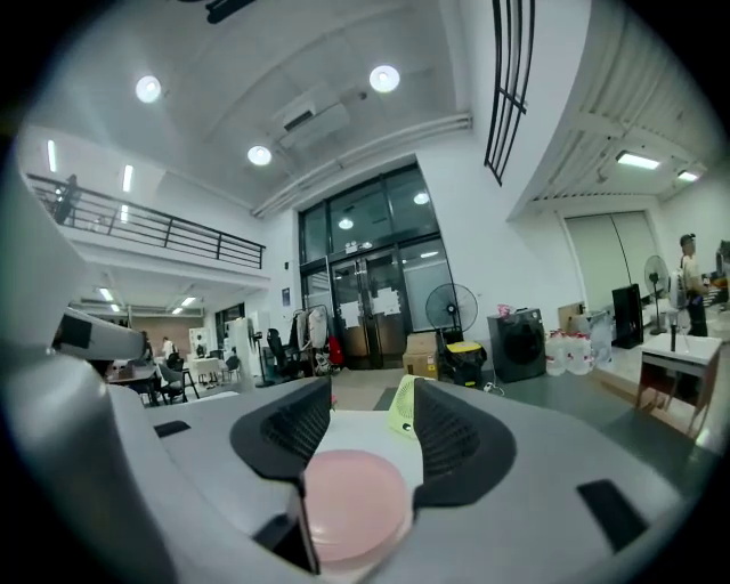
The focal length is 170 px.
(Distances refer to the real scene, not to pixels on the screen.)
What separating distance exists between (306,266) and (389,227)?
2734 mm

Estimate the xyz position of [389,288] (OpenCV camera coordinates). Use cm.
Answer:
(43.7, -22.2, 407.4)

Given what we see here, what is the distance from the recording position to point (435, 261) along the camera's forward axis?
12.276ft

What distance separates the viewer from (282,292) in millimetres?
5017

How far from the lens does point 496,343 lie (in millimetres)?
2328

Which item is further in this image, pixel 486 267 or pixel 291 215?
pixel 291 215

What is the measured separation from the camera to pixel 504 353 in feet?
6.82

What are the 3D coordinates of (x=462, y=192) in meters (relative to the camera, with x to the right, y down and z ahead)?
(2.052, -2.368, 3.296)

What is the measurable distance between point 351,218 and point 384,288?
232.2cm

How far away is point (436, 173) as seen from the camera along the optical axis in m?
3.55

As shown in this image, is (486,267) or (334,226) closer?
(486,267)

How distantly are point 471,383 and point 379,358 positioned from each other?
2255 mm

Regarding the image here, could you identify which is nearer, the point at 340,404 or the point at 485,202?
the point at 340,404

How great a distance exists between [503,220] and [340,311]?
4392mm

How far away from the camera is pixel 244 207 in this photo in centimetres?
493.7

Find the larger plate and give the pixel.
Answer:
[356, 502]

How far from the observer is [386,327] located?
13.243ft

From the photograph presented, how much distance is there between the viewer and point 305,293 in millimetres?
5158
